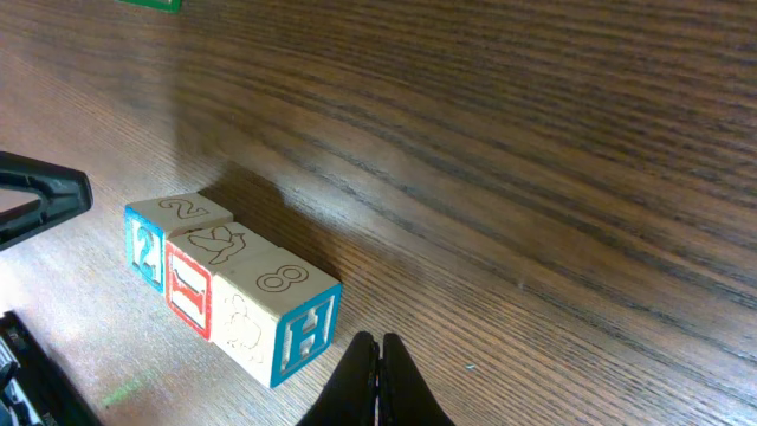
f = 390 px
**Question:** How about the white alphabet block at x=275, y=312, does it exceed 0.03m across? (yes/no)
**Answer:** yes

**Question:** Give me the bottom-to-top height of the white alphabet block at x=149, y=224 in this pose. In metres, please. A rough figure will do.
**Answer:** I'd say 0.03m.

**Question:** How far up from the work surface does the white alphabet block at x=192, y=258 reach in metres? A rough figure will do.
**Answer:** It stands 0.03m high.

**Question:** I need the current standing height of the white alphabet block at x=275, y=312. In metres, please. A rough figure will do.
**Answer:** It's 0.03m tall.

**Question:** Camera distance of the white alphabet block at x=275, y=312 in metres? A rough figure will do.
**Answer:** 0.11m, roughly.

